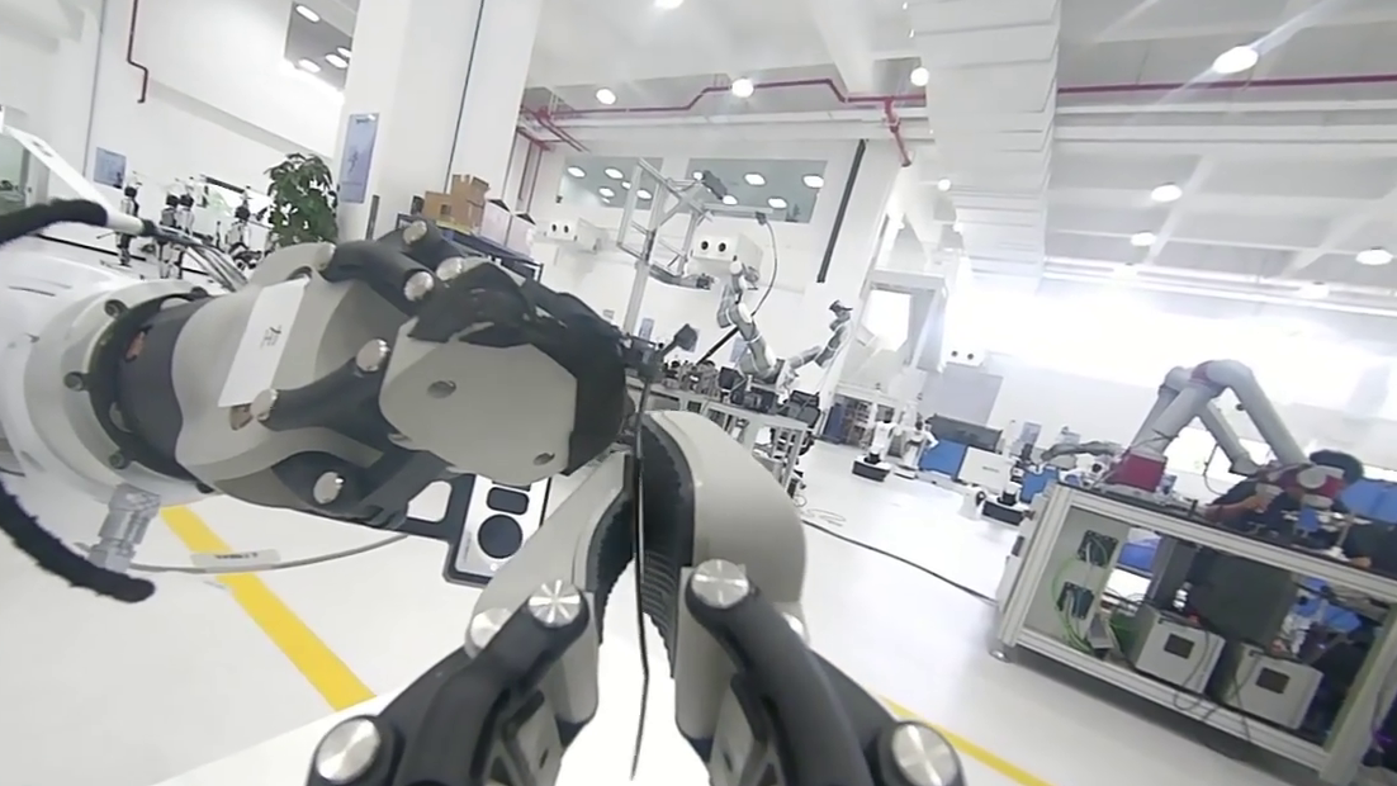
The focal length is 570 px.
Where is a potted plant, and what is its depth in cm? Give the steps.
Position in the image: (299, 186)
Edges: (271, 200), (336, 200)
Size in pixels = 336 - 271 = 65 px
Actual size ≈ 52.9 cm
Distance = focal length * actual size / size in pixels = 570 * 52.9 / 65 = 463.9 cm
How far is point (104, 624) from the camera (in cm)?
146.9
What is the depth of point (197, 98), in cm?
607.5
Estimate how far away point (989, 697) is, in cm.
237.7
